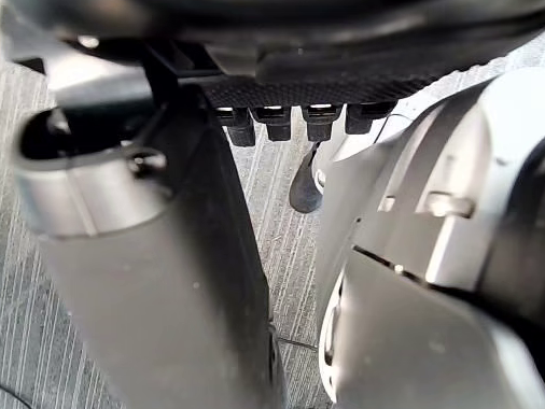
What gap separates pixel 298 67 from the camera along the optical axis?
0.188 feet

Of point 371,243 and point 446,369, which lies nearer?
point 446,369

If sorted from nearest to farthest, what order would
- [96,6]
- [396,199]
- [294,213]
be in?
[96,6] → [396,199] → [294,213]

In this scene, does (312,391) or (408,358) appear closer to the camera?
(408,358)

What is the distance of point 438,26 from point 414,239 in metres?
0.045

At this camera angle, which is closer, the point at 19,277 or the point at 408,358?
the point at 408,358

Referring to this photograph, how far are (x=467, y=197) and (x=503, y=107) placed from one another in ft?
0.090

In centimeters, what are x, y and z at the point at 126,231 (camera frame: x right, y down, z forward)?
(-2.0, 0.4, 4.7)

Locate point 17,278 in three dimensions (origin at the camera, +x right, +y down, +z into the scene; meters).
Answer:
(-0.529, 0.153, 0.721)

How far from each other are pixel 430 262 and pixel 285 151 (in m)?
0.540

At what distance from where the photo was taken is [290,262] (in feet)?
2.027

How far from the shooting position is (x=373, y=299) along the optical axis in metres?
0.090

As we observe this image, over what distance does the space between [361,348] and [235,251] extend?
54 mm

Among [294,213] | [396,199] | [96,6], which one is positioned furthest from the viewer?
[294,213]

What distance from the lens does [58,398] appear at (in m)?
0.733

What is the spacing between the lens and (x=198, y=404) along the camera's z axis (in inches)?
2.52

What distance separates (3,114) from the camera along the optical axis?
69.0 centimetres

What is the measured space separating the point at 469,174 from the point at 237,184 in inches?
1.89

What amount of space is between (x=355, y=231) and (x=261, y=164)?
0.510 meters

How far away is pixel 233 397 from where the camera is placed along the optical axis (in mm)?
66

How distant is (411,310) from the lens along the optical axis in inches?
2.51

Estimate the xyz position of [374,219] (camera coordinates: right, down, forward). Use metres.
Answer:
(0.029, 0.004, 0.092)

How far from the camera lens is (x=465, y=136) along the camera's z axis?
0.074 m
